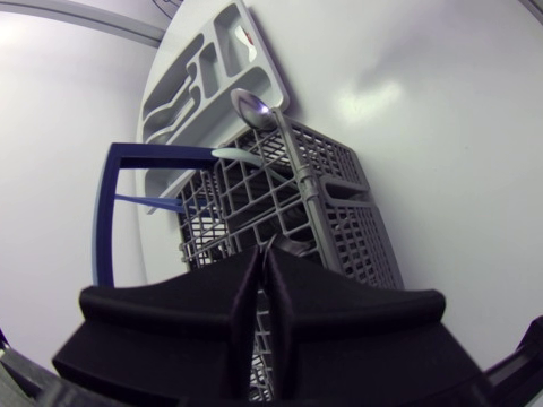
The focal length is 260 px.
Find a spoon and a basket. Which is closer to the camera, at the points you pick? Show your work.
Spoon: at (255, 110), depth ~ 15.5 cm
Basket: at (356, 215), depth ~ 18.0 cm
Depths: 15.5 < 18.0
Closer: spoon
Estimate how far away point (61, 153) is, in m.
0.578
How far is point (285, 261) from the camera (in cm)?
8.6
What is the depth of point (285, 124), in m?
0.157
